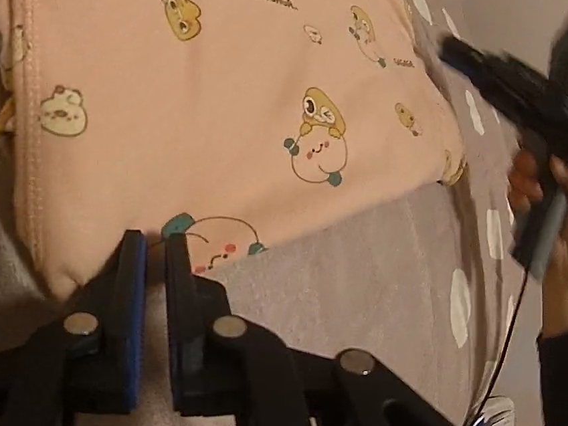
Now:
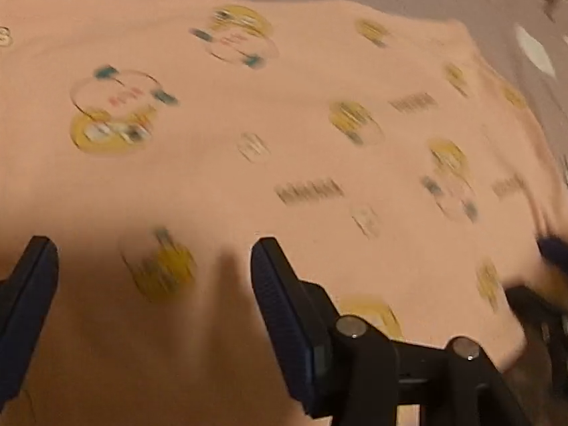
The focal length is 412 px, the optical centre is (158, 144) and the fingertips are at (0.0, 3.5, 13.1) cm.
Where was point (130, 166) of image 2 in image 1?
out of view
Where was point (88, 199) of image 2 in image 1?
out of view
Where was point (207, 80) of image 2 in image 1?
out of view
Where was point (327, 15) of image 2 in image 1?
out of view
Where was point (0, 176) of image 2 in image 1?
out of view
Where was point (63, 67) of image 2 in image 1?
out of view
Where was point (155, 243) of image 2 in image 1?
out of view
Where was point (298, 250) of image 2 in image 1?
[271, 33]
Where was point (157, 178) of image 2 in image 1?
out of view
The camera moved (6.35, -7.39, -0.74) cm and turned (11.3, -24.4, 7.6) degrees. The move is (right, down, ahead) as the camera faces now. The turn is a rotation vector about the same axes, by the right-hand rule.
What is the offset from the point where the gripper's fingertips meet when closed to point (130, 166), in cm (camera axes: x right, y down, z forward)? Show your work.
Match in image 1: out of view, so can't triangulate
Depth ≈ 17.2 cm
Right of the camera = (x - centre x) × depth / focal length = (130 - 158) × 17.2 / 412 = -1.2 cm
Down from the camera = (y - centre y) × depth / focal length = (166 - 144) × 17.2 / 412 = 0.9 cm
From the fingertips = (right, down, depth) - fingertips = (-1.2, 0.9, 17.2) - (0.0, 3.5, 13.1) = (-1.2, -2.6, 4.1) cm
Would closing now pinch that exact spot? no
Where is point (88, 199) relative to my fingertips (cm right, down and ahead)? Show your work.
Match in image 1: out of view, so can't triangulate
Depth ≈ 16.1 cm
Right of the camera = (x - centre x) × depth / focal length = (88 - 158) × 16.1 / 412 = -2.7 cm
Down from the camera = (y - centre y) × depth / focal length = (199 - 144) × 16.1 / 412 = 2.1 cm
From the fingertips = (right, down, depth) - fingertips = (-2.7, 2.1, 16.1) - (0.0, 3.5, 13.1) = (-2.7, -1.4, 3.0) cm
Would closing now pinch that exact spot? no
